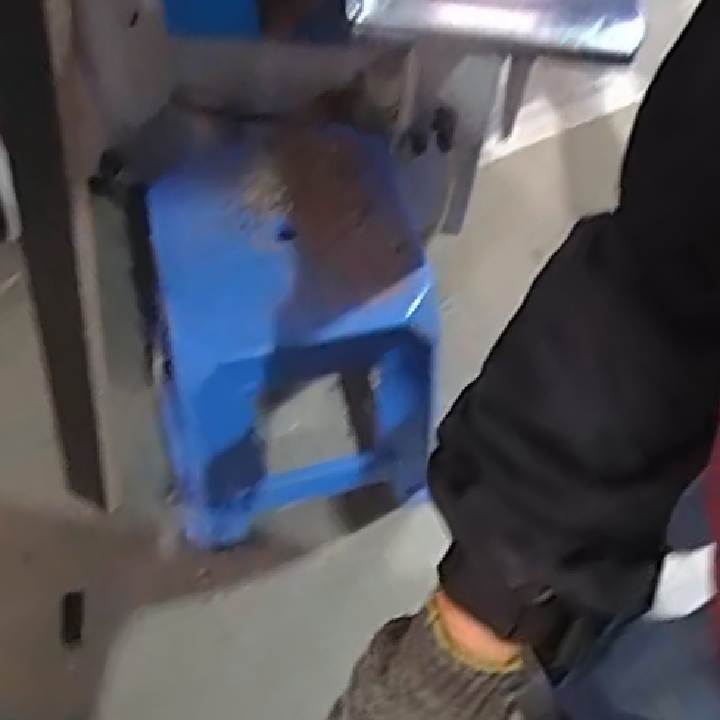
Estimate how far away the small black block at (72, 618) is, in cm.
111.7
